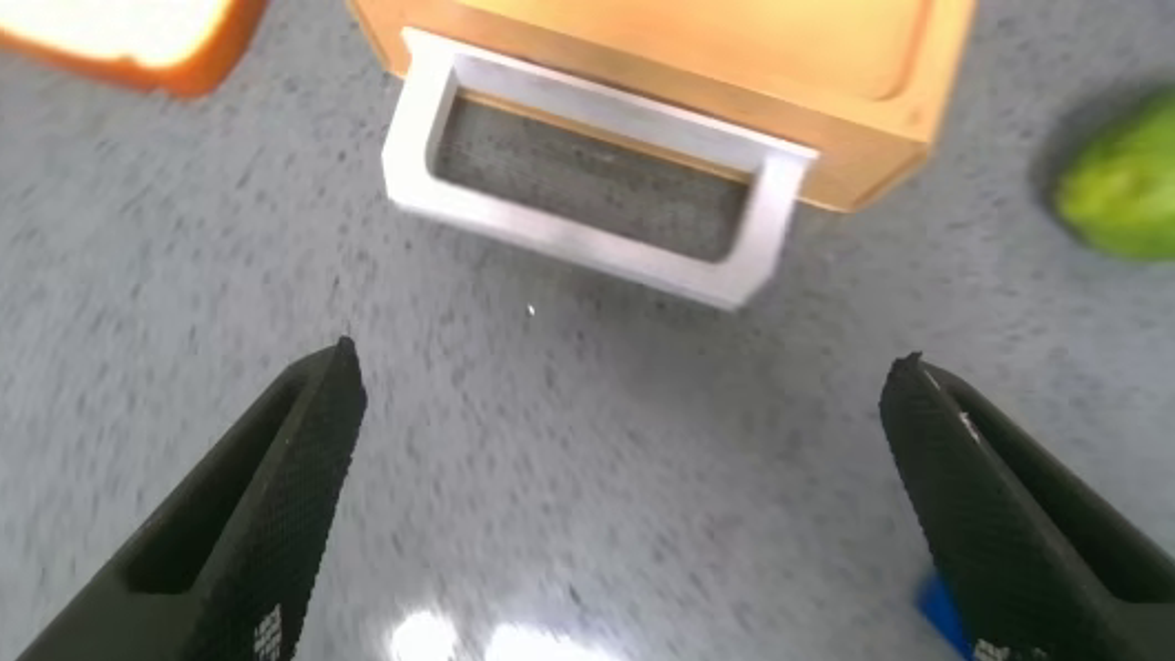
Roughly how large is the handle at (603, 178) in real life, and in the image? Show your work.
True size ≈ 14.5 cm
Opposite edges: (394, 113), (784, 234)
Size in the image = √((784 - 394)² + (234 - 113)²) = 408 px
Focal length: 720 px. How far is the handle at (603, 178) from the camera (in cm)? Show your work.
Depth = focal length × true size / size in the image = 720 × 14.5 / 408 = 25.6 cm
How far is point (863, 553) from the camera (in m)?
0.292
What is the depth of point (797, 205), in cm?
29.7
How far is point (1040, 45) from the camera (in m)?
0.296
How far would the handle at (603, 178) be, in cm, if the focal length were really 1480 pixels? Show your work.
Depth = focal length × true size / size in the image = 1480 × 14.5 / 408 = 52.6 cm
